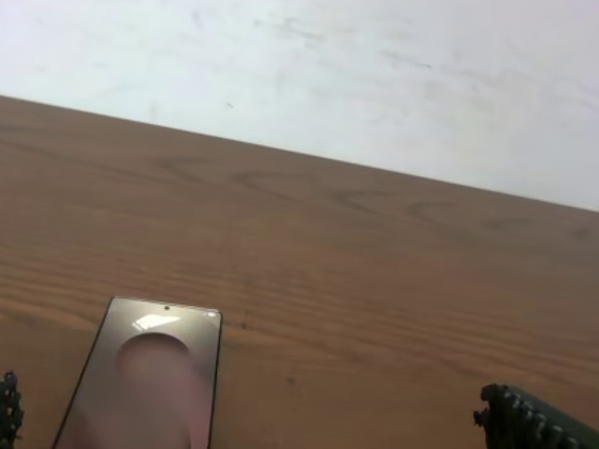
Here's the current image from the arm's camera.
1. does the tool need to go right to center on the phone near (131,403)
No
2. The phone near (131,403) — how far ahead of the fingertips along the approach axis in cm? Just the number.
12.7
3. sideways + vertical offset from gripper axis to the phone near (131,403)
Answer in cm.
7.2 left, then 12.5 down
